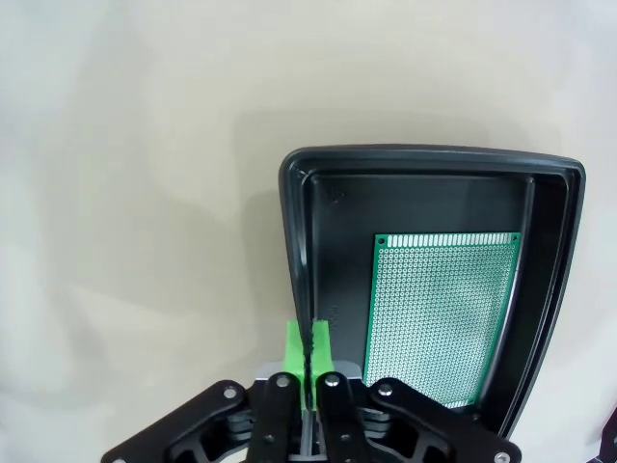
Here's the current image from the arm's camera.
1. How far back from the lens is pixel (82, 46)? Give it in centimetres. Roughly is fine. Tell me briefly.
Relative to the camera, pixel (82, 46) sits at a depth of 12 centimetres.
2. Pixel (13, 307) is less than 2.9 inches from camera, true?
no
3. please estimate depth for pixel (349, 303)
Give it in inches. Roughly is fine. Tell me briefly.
The camera sees pixel (349, 303) at a depth of 7 inches.
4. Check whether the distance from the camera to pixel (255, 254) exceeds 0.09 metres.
yes
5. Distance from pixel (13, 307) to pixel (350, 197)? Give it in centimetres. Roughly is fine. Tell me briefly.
The 3D distance between pixel (350, 197) and pixel (13, 307) comes to 21 centimetres.
